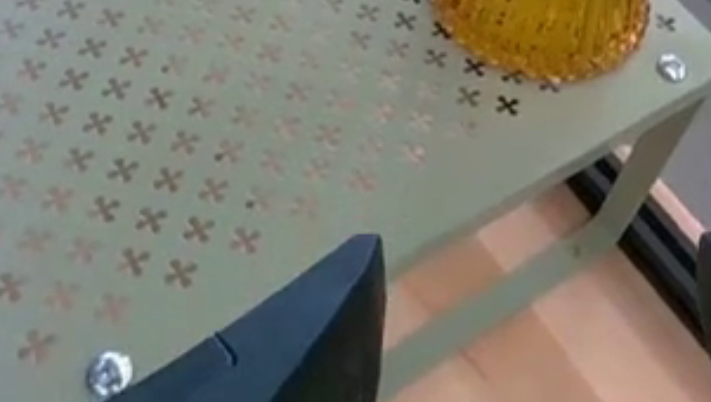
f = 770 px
Along the camera's viewing axis, the spot at pixel (424, 15) is 23 centimeters out.
Measured in 3D, the distance from the spot at pixel (579, 100) to the spot at pixel (98, 169) is 13 centimeters.
The depth of the spot at pixel (610, 282) is 34 centimeters.
